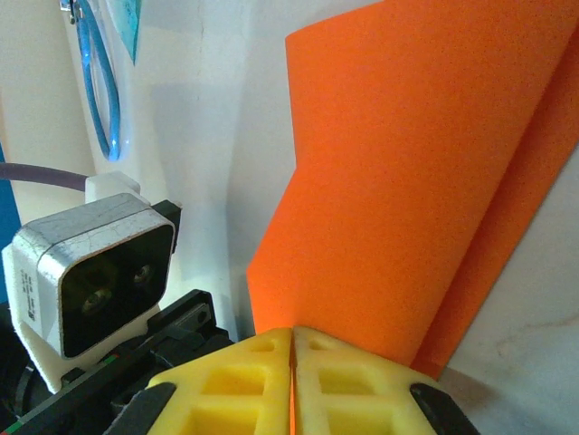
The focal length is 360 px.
Question: Does the camera see pixel (535, 296) at a greater distance than pixel (320, 304)?
Answer: no

Question: Which one is closer to the lens, pixel (48, 337) or pixel (479, 189), in this image?
Answer: Should be pixel (479, 189).

Question: What's the camera's distance to pixel (23, 401)? No need to be exact.
Answer: Around 153 mm.

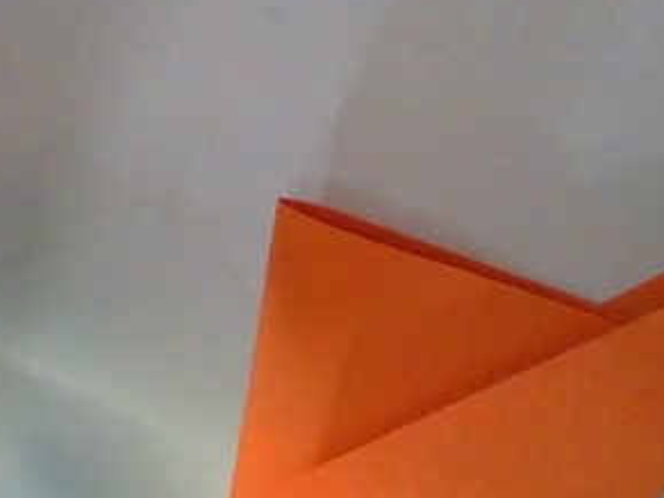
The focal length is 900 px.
Question: Does the camera see pixel (656, 214) at a greater distance than pixel (353, 321)?
Answer: no

Question: Which one is closer to the lens, pixel (485, 269) or pixel (78, 469), in this image?
Answer: Should be pixel (485, 269).

Question: What's the camera's distance to pixel (590, 280)? No need to be exact.
Answer: Around 130 mm.

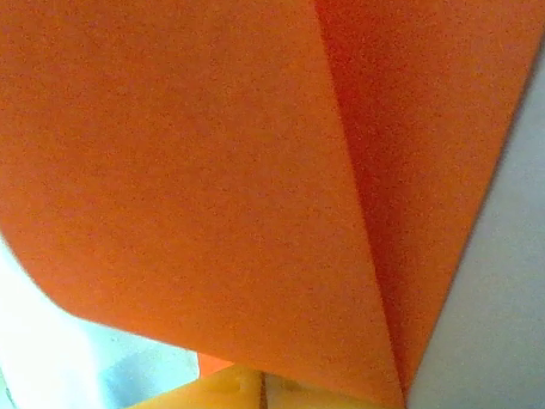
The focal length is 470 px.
Question: What's the camera's distance to pixel (182, 243)? No need to be exact.
Answer: Around 70 mm.

